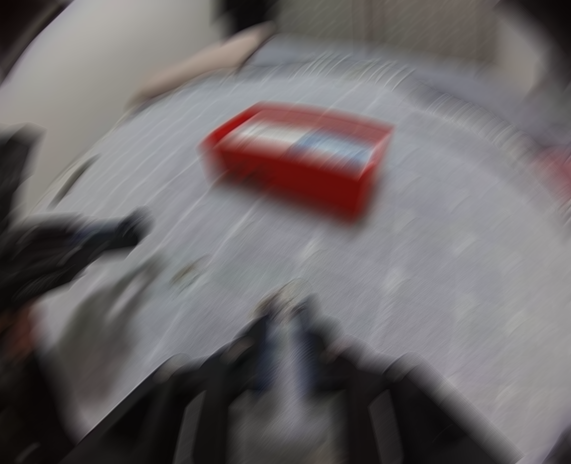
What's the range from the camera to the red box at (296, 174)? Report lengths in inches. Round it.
Roughly 7in from the viewpoint.
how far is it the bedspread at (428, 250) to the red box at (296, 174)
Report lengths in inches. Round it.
Somewhere around 6in.
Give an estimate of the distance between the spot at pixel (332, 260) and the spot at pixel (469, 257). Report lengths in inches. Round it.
Around 6in, point to point.
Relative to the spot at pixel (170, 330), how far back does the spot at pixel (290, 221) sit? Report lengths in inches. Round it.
Looks like 2in.
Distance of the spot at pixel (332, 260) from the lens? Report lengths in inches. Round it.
Estimated at 7in.
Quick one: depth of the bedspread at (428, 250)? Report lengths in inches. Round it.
Close to 7in.
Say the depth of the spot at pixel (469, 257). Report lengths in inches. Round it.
About 6in from the camera.
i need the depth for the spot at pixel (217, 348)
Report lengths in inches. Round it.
About 6in.
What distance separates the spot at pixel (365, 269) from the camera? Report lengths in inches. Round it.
Looks like 7in.
